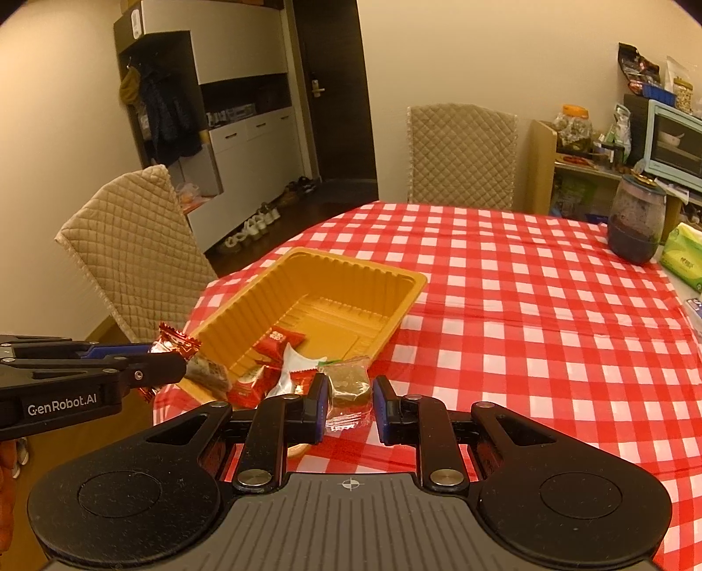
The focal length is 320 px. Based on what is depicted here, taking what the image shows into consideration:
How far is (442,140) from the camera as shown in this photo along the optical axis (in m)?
1.118

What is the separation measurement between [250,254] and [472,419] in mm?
2356

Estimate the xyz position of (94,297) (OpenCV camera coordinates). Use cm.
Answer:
(-169.2, -3.8, 168.8)

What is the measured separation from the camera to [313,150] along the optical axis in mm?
3155

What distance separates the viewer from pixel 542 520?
4.0cm

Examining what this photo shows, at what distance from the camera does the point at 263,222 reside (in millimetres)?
2499

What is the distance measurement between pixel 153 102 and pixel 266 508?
7.905 ft

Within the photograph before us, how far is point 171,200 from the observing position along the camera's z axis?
907 millimetres

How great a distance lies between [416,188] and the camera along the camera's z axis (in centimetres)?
125.9

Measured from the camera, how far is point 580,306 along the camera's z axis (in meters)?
0.409

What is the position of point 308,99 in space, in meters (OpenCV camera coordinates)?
(-0.426, -2.054, 2.836)

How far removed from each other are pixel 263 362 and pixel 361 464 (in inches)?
6.73

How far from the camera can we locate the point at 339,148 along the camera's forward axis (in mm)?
3117

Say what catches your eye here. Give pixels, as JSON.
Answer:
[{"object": "dark glass jar", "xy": [636, 224]}]

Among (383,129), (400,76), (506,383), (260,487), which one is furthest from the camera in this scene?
(383,129)

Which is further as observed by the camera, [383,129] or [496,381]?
[383,129]

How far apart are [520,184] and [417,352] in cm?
126.0

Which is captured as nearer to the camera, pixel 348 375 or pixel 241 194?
pixel 348 375
